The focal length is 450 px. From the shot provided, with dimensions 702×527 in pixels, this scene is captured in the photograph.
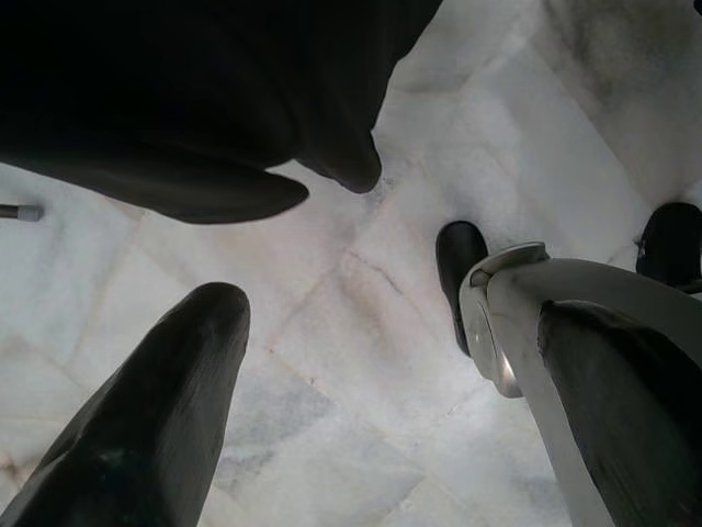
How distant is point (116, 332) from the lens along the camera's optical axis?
70.3 cm

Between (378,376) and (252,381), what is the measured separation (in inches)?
7.73

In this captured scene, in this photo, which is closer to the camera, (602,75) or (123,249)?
(602,75)

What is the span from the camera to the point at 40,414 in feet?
2.454

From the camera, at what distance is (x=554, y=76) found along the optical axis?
1.878ft

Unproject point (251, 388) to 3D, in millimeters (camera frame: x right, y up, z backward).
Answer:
(-168, -188, -688)

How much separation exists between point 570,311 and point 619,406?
0.89 inches

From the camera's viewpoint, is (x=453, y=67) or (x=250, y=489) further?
(x=250, y=489)

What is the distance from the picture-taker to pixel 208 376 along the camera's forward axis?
76 millimetres

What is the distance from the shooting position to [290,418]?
689 millimetres

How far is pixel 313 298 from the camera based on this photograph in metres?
0.655

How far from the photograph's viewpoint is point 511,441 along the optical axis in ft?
2.120

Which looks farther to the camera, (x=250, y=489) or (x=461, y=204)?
(x=250, y=489)

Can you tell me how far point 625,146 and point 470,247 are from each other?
0.779ft

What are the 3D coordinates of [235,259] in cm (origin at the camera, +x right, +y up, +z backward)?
(-18.6, 1.1, -65.9)

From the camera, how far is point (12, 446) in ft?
2.509

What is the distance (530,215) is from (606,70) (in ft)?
0.667

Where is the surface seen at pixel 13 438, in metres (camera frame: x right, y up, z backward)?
(-0.601, -0.296, -0.762)

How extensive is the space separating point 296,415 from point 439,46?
0.567m

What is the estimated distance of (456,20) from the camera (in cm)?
57.1

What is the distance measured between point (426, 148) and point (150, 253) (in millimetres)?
438
